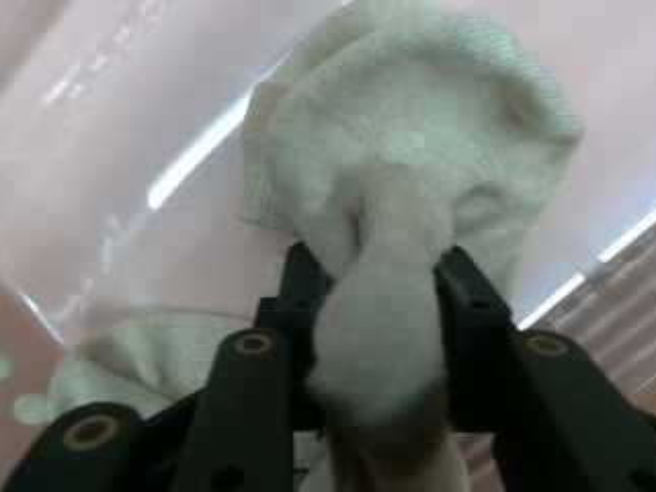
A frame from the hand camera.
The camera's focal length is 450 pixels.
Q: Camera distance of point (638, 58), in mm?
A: Around 102 millimetres
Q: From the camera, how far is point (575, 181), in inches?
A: Around 4.2 inches
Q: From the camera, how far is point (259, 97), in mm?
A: Around 100 millimetres
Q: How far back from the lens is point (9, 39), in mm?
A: Around 119 millimetres
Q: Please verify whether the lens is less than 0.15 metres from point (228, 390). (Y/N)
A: Y
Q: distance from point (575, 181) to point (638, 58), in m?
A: Around 0.031 metres
